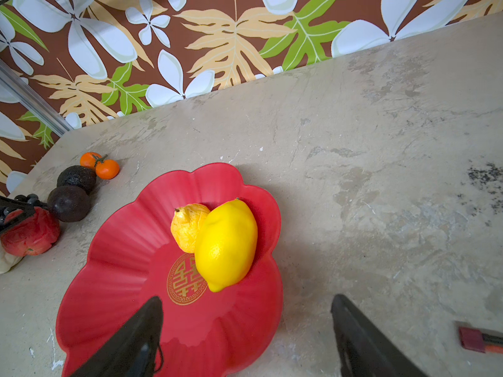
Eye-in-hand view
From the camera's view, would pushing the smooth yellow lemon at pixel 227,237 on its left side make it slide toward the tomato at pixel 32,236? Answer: no
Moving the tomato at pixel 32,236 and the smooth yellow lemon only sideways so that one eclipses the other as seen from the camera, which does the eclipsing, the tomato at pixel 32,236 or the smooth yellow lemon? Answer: the smooth yellow lemon
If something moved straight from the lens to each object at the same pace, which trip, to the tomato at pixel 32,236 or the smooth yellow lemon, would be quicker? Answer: the smooth yellow lemon
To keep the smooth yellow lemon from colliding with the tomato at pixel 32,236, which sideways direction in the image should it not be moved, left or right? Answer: left
